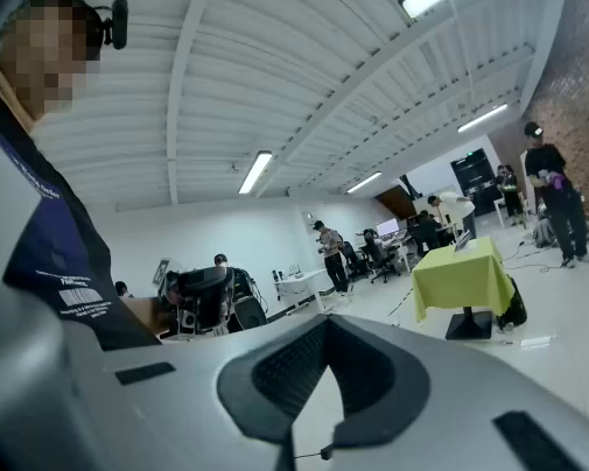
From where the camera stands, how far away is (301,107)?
6.709 feet

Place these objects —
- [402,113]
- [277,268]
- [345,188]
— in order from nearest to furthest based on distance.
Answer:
1. [402,113]
2. [277,268]
3. [345,188]

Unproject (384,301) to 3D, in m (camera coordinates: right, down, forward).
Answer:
(1.428, 1.096, 2.525)

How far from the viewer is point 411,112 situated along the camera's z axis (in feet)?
7.398

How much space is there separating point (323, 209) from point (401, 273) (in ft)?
9.074

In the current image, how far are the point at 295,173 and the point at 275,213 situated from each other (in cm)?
109.2

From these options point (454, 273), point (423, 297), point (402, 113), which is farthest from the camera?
point (402, 113)

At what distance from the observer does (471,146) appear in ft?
15.901

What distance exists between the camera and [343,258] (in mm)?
4941

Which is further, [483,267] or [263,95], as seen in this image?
[263,95]

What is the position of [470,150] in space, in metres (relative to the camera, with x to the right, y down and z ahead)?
(7.677, -3.839, 4.958)

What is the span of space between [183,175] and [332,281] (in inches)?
141.01

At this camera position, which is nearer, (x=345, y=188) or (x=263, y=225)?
(x=263, y=225)

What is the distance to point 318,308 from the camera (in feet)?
11.427

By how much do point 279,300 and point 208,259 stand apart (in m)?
1.684

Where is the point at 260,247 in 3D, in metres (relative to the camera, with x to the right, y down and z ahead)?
(-0.745, 0.268, 3.901)

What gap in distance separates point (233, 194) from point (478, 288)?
4.460 m

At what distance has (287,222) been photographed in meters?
4.417

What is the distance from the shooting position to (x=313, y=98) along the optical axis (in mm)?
1905

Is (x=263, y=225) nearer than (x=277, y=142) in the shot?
No

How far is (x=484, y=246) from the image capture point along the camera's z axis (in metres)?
0.833

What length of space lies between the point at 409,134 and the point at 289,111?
9.656 ft

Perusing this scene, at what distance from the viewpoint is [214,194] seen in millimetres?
3736
